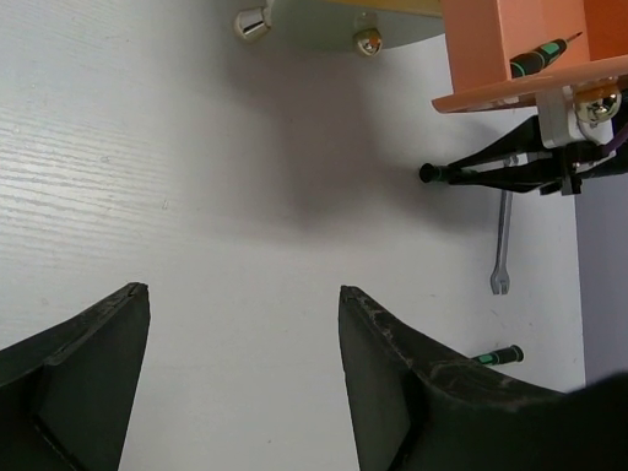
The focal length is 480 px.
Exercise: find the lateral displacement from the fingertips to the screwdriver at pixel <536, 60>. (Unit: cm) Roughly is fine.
Right: 16 cm
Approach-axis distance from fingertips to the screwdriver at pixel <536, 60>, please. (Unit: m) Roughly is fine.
Approximately 0.16 m
